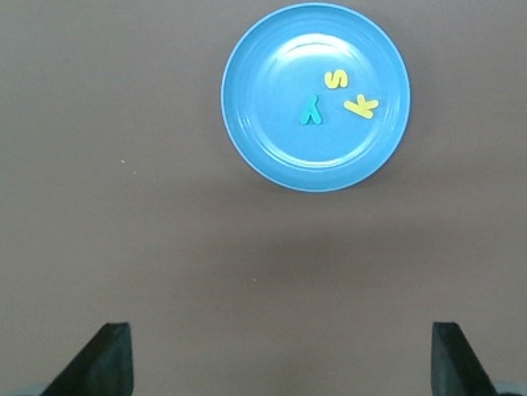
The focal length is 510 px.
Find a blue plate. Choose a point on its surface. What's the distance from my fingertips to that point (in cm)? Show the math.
Where the fingertips would meet: pixel (283, 334), depth ≈ 16.4 cm
Blue plate: pixel (316, 90), depth ≈ 54.7 cm
Forward = object depth - fingertip depth = 54.7 - 16.4 = 38.3 cm
Right of the fingertips ≈ 1.1 cm
Down from the fingertips ≈ -11.7 cm
Straight-line distance = √(forward² + right² + down²) = √(38.3² + 1.1² + (-11.7)²) = 40.1 cm
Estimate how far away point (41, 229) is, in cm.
58.6
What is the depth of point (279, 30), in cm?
53.4
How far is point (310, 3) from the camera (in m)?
0.54
